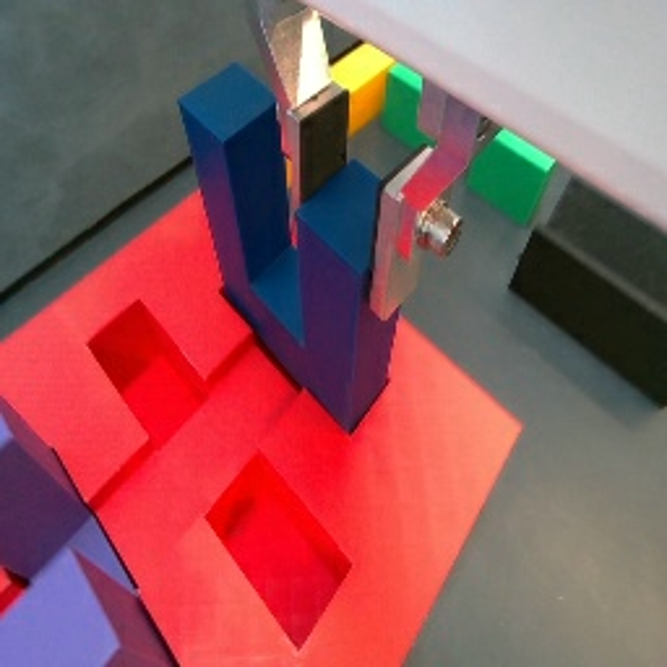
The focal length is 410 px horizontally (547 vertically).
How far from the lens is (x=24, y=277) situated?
31.3cm

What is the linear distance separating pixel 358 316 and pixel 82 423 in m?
0.15

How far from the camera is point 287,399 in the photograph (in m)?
0.22

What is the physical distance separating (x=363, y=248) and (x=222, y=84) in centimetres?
9.1

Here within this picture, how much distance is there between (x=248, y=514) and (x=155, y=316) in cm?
10.0

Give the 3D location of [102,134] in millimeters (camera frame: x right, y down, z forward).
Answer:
(-182, -124, 331)

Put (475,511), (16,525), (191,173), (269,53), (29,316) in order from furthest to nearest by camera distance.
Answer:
(191,173)
(29,316)
(475,511)
(16,525)
(269,53)

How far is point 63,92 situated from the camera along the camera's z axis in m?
0.32

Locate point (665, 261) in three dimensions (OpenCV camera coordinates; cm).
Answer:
(25.4, -4.2, 30.2)

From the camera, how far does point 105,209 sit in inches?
13.18

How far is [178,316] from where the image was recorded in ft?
0.77

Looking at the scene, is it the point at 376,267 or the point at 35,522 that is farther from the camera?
the point at 35,522

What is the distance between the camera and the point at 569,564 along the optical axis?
0.755 ft

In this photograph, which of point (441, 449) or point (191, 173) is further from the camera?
point (191, 173)

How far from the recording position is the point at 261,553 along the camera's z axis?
0.22m

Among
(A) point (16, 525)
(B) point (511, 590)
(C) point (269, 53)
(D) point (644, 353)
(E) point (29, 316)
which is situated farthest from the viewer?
(E) point (29, 316)

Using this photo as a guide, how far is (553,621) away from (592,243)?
0.728 feet

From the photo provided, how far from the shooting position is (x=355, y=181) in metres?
0.15

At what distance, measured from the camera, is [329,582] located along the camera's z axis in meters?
0.21

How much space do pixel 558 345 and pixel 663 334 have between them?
6.0cm

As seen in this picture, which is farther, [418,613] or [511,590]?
[511,590]

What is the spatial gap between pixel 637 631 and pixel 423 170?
0.765 ft

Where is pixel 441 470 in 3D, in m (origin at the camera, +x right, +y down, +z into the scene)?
(0.056, 0.049, 0.197)
